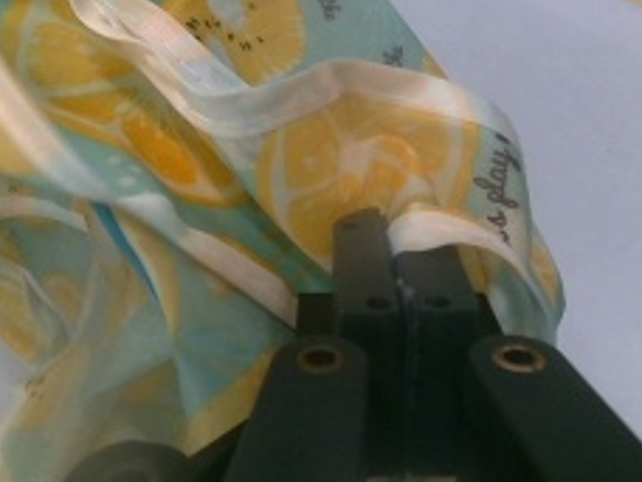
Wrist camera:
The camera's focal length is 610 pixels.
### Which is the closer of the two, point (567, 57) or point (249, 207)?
point (249, 207)

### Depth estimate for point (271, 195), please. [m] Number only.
0.135

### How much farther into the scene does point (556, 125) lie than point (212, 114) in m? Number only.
0.206

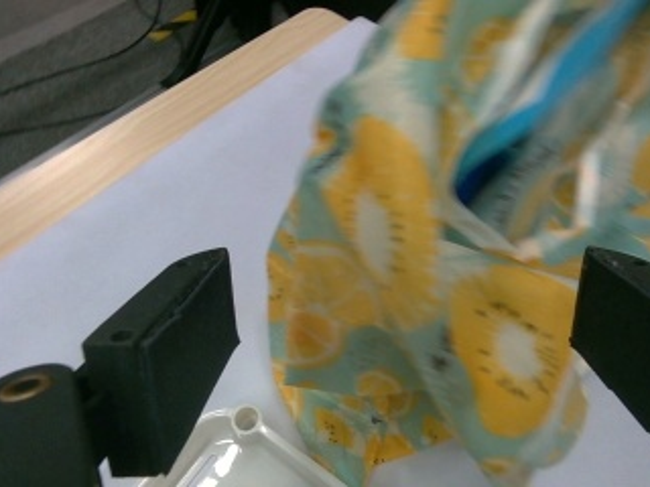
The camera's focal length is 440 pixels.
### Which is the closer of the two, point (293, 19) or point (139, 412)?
point (139, 412)

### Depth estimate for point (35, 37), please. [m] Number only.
1.341

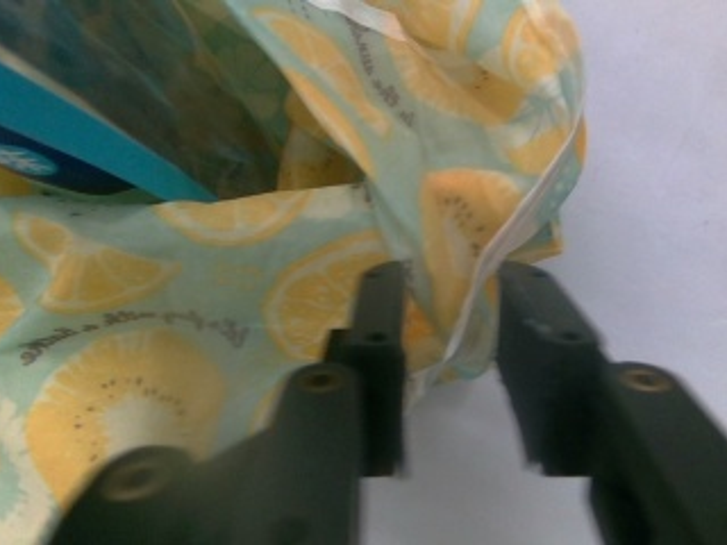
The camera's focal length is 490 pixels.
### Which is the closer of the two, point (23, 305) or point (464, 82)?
point (23, 305)

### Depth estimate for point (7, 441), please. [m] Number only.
0.089

